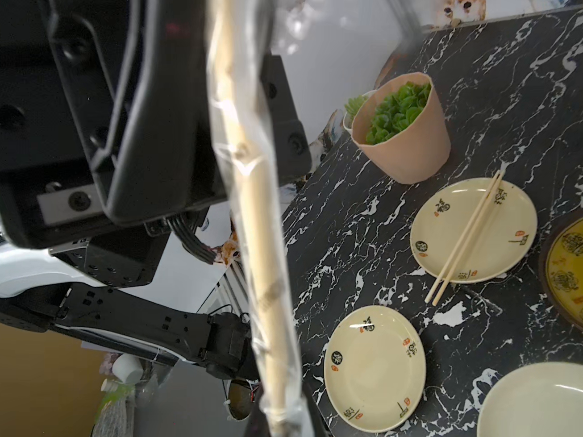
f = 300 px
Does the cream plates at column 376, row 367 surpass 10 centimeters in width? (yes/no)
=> Yes
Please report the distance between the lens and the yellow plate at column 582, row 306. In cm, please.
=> It's roughly 29.3 centimeters from the lens.
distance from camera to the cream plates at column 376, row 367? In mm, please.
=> Close to 413 millimeters.
